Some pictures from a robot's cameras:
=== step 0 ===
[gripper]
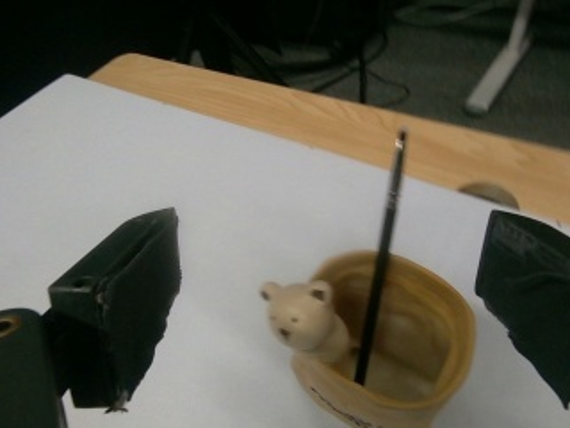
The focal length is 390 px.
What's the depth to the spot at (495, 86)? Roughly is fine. 1277 millimetres
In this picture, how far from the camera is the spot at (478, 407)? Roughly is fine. 205 millimetres
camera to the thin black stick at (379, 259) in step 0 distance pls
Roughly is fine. 185 millimetres
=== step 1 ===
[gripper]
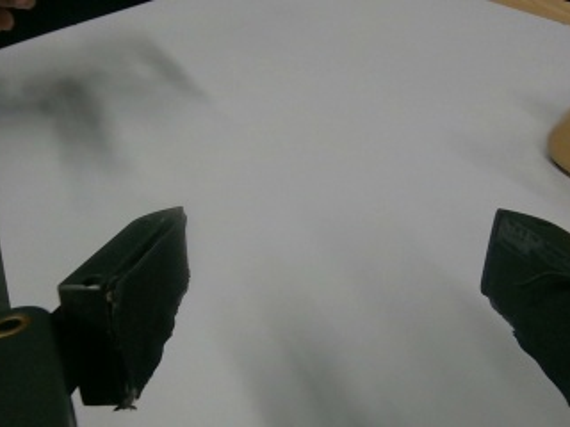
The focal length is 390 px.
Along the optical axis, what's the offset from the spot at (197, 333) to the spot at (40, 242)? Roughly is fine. 54 millimetres
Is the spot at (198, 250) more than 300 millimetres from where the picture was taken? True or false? false
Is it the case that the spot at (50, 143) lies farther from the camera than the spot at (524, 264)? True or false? true
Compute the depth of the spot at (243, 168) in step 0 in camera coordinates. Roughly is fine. 355 millimetres
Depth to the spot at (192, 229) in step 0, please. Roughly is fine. 319 millimetres
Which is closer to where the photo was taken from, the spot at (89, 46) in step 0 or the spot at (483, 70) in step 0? the spot at (89, 46) in step 0
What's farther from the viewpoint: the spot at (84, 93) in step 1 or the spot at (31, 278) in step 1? the spot at (84, 93) in step 1
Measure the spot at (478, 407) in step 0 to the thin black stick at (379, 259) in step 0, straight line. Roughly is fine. 103 millimetres
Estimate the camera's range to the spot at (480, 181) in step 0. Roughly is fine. 325 millimetres
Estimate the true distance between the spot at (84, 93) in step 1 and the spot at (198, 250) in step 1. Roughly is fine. 240 millimetres
